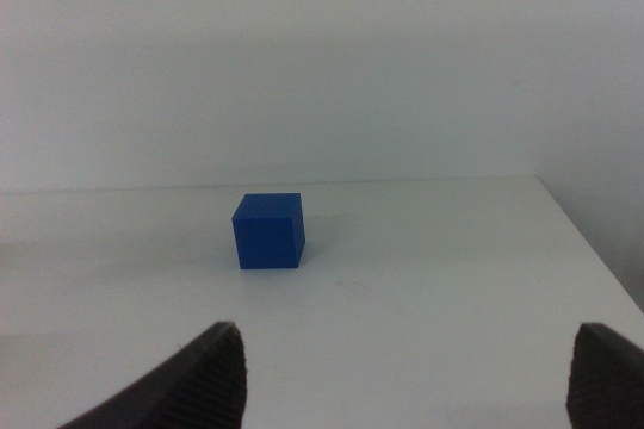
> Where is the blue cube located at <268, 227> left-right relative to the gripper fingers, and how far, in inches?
Looks like 4.0 in to the left.
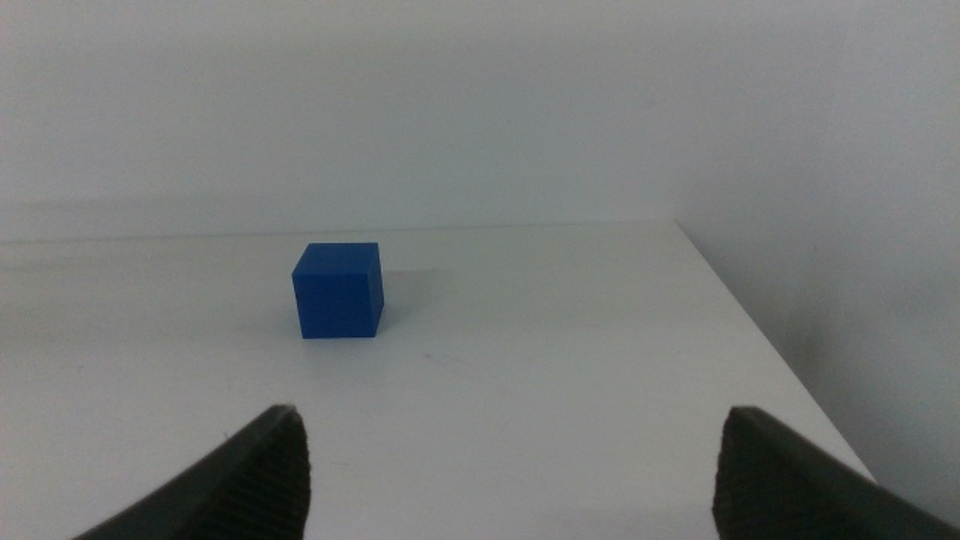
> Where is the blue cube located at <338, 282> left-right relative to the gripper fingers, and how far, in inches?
Looks like 4.0 in to the left.
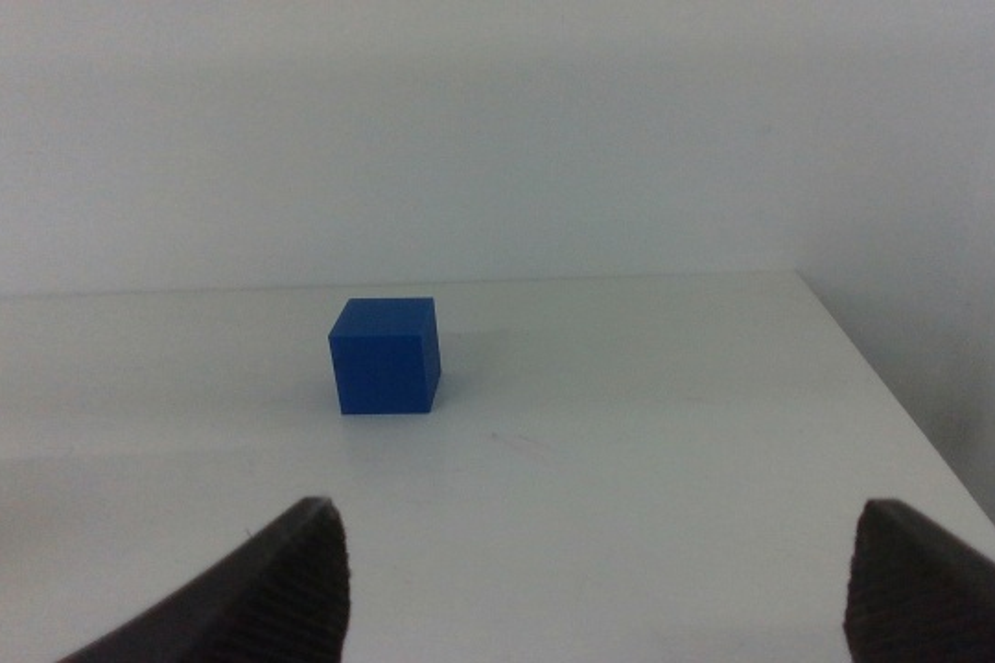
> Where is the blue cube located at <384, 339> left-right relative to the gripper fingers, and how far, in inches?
Looks like 4.0 in to the left.
